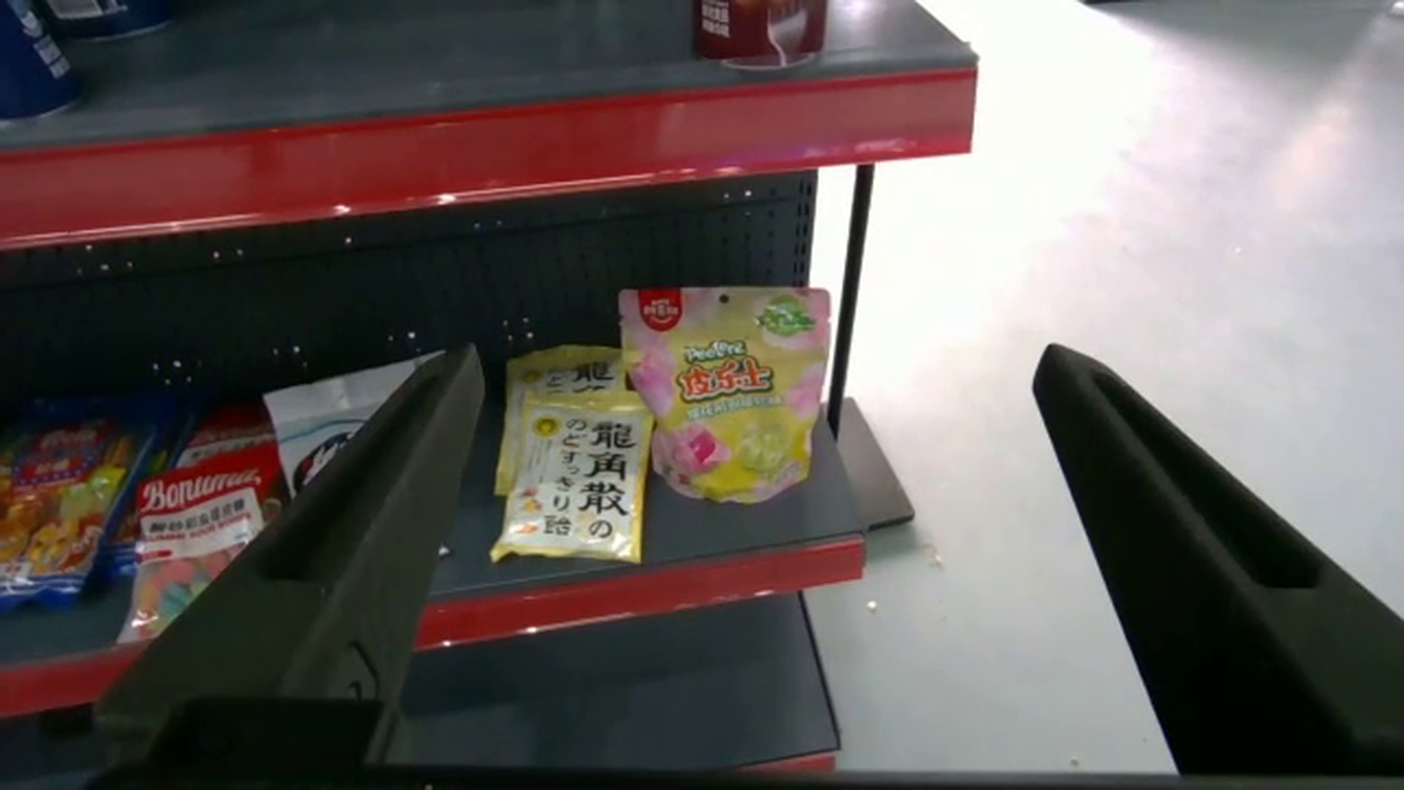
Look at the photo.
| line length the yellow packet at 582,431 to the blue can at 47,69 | 48 centimetres |
